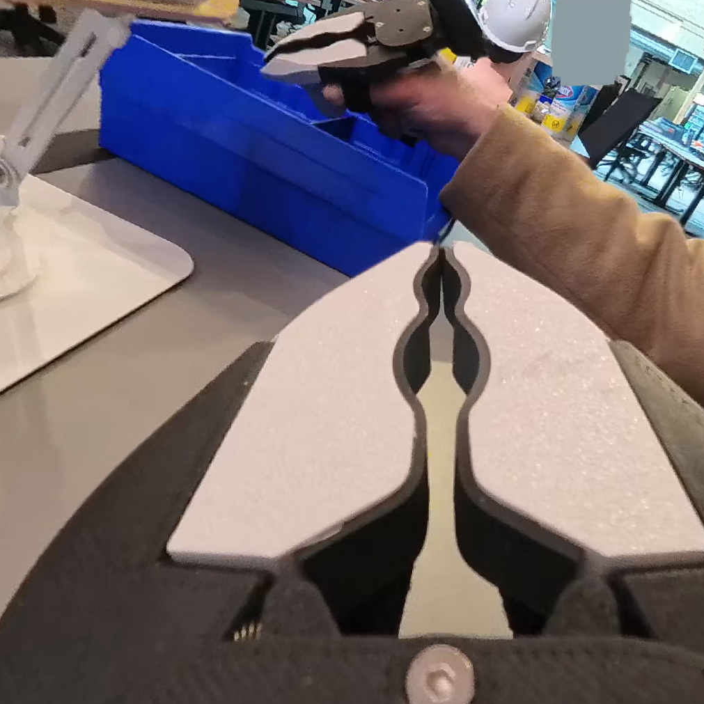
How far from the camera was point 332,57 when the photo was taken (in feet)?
1.427

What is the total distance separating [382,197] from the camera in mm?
406

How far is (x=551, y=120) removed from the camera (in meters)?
1.667

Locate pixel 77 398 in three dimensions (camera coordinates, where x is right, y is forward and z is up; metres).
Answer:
(-0.118, 0.283, -0.018)

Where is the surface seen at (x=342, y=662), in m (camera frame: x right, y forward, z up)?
(0.000, 0.054, -0.027)

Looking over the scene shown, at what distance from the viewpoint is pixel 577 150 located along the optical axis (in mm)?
1740

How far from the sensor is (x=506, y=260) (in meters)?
0.493

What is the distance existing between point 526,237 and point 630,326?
0.120 metres

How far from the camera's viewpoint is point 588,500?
0.220 ft

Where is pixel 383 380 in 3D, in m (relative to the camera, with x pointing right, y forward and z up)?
(0.006, 0.088, -0.004)

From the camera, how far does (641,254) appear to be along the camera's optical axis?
17.31 inches

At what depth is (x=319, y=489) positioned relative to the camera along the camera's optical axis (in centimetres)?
7.4

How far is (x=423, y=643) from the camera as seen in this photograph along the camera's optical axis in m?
0.055

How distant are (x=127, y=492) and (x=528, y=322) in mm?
65
